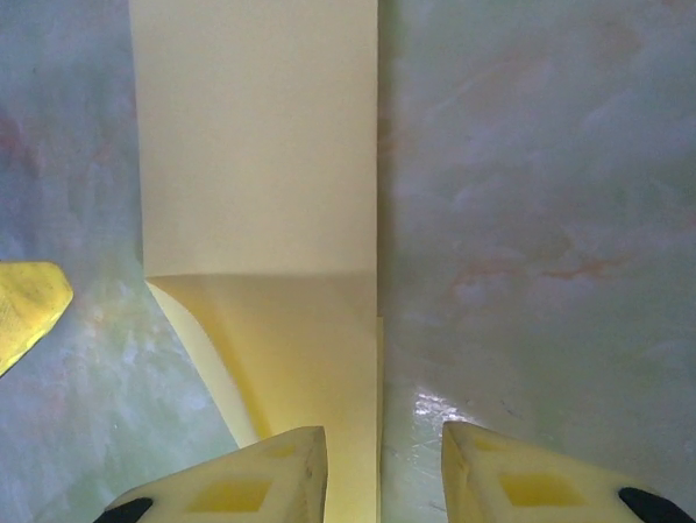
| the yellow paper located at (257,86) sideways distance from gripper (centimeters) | left: 3 |
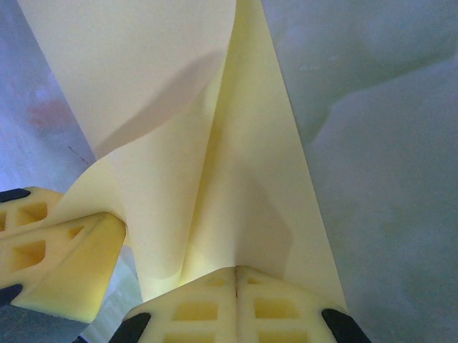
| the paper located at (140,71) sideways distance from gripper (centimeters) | left: 3 |
